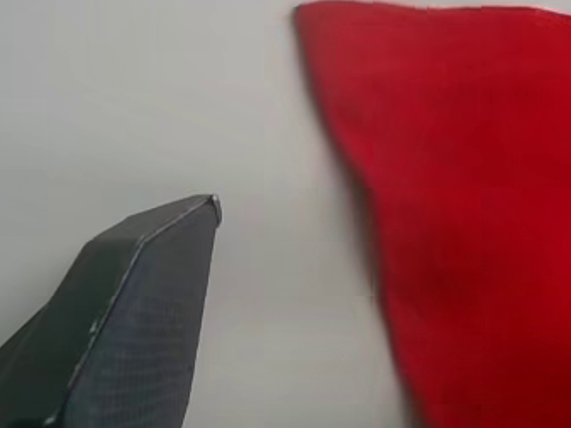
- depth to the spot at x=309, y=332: 0.102 metres
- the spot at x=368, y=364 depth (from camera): 0.103 metres
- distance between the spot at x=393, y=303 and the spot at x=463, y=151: 0.032 metres
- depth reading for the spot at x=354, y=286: 0.107 metres
